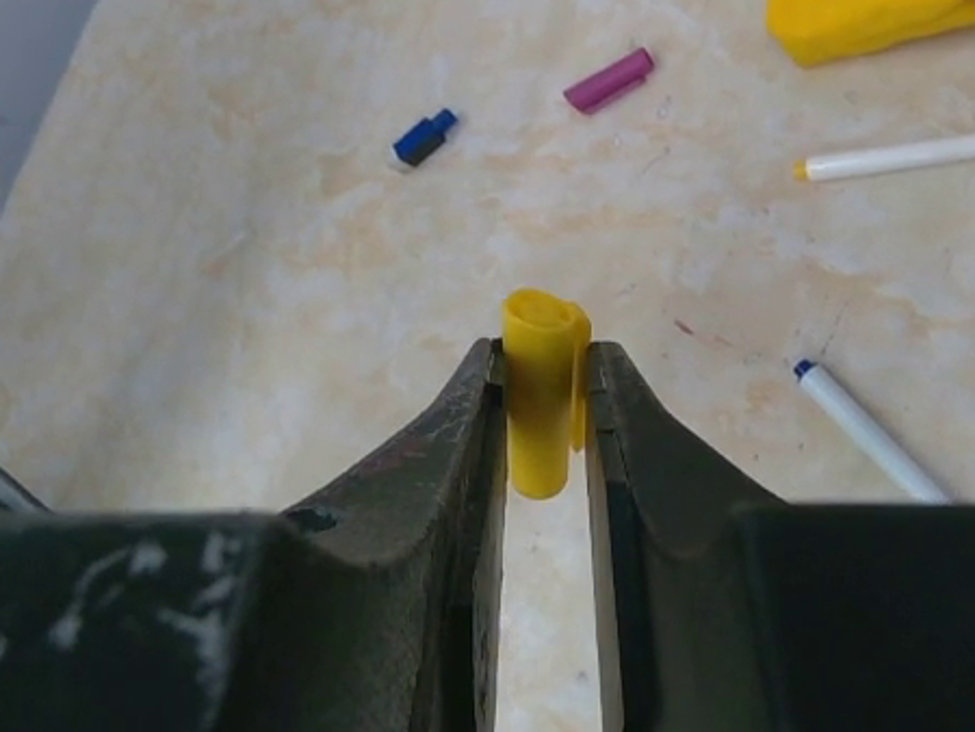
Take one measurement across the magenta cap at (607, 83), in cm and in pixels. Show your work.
Physical span ≈ 4.1 cm
Endpoints: (572, 104), (653, 58)
Span in pixels = sqrt((653 - 572)^2 + (104 - 58)^2) = 93 px
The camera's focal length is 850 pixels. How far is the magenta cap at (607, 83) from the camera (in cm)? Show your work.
Depth = focal length * physical span / span in pixels = 850 * 4.1 / 93 = 37.5 cm
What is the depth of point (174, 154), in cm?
53.4
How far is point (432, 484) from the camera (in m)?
0.09
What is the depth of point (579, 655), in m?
0.32
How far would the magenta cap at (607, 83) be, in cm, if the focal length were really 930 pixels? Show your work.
Depth = focal length * physical span / span in pixels = 930 * 4.1 / 93 = 41.0 cm
